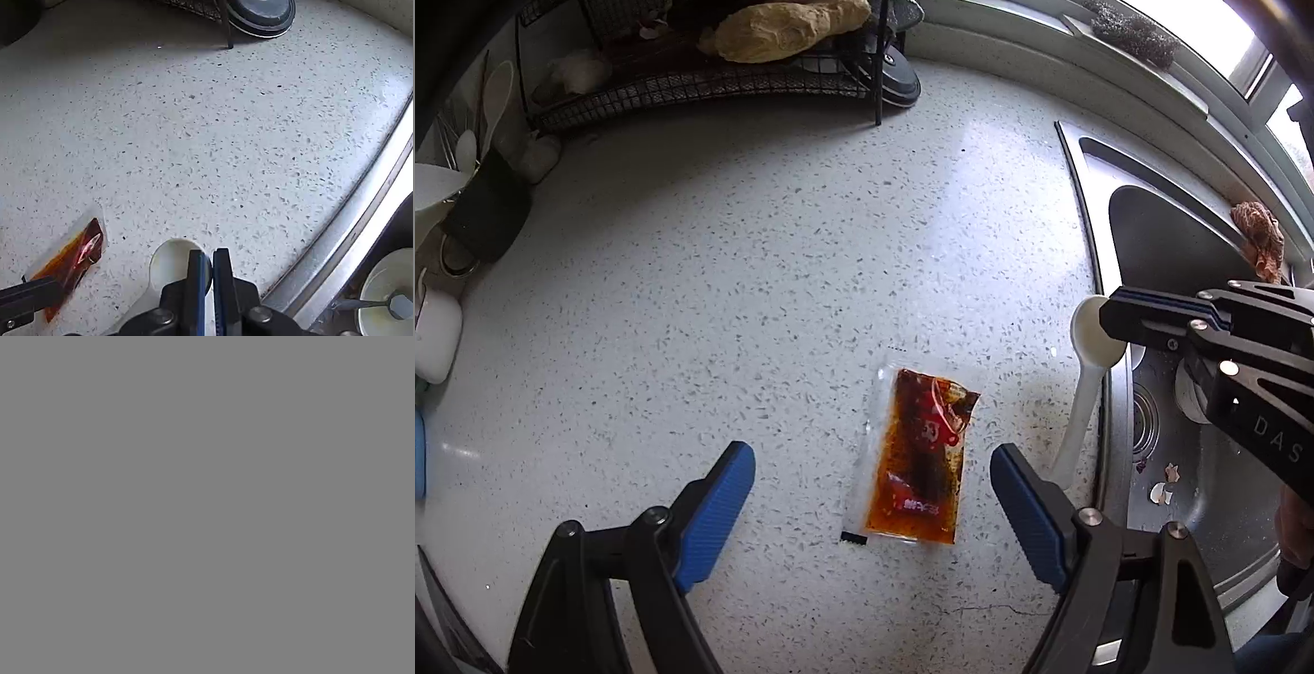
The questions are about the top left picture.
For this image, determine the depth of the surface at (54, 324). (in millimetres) ~149 mm.
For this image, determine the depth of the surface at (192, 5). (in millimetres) ~235 mm.
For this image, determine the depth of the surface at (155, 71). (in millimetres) ~238 mm.
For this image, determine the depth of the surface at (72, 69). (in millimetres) ~267 mm.
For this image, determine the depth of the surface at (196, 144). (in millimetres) ~194 mm.
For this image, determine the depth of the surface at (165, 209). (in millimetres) ~176 mm.
